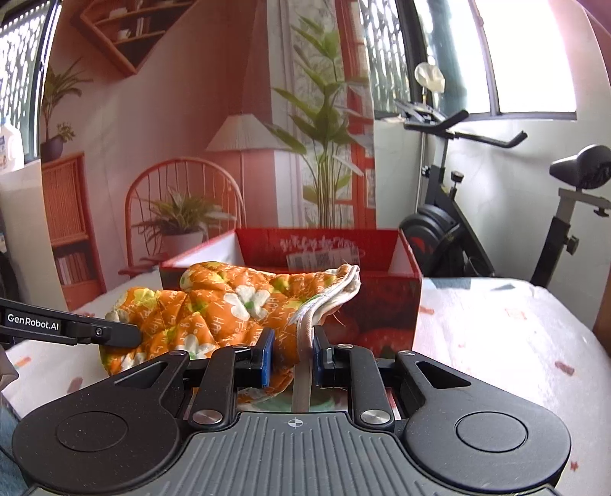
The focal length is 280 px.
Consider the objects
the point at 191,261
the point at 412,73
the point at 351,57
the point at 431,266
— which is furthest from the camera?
the point at 412,73

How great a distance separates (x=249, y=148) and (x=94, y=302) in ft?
2.182

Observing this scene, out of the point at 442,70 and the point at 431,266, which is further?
the point at 442,70

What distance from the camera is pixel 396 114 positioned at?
4.595ft

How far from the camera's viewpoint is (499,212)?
3.285 ft

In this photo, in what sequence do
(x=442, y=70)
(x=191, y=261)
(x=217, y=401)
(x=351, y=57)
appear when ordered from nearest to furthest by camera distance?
(x=217, y=401), (x=191, y=261), (x=351, y=57), (x=442, y=70)

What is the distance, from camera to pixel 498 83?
35.80 inches

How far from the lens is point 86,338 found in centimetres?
13.8

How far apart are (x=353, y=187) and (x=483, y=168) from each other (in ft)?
2.217

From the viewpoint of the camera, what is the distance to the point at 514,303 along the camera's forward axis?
0.423 m

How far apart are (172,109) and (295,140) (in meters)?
0.436

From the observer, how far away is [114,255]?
0.865 metres

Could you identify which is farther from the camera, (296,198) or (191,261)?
(296,198)

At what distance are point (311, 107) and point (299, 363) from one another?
97.7 centimetres

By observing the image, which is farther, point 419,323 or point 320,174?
point 320,174

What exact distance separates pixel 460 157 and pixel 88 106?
1.611 metres

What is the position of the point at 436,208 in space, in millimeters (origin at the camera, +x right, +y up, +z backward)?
(602, 246, -1064)

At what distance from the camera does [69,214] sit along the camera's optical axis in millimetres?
766

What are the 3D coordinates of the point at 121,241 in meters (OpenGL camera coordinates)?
(-0.589, 0.088, -0.860)

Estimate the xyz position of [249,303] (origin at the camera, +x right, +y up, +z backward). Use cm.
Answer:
(-2.9, -2.5, -19.4)

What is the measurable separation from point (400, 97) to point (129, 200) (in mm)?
1706

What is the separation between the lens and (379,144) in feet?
4.374

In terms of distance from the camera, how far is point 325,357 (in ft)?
0.323
